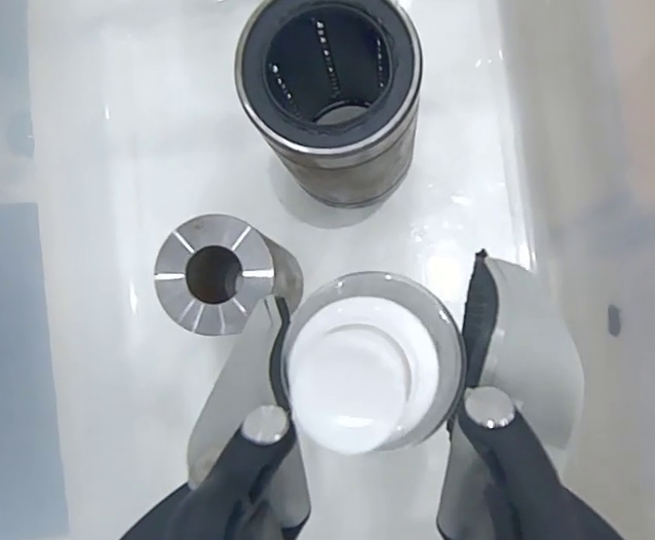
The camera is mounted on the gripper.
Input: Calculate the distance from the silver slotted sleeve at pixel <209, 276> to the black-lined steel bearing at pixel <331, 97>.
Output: It comes to 8.4 cm.
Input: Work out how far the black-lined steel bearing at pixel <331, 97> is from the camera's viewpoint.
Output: 19.3 cm or so.
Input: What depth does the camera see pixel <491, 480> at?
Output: I'd estimate 7.6 cm.
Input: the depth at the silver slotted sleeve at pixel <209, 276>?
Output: Close to 16.4 cm.
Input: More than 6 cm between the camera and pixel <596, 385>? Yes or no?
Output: yes
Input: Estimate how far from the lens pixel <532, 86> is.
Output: That's 18.6 cm.
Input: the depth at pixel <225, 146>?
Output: Somewhere near 21.4 cm.
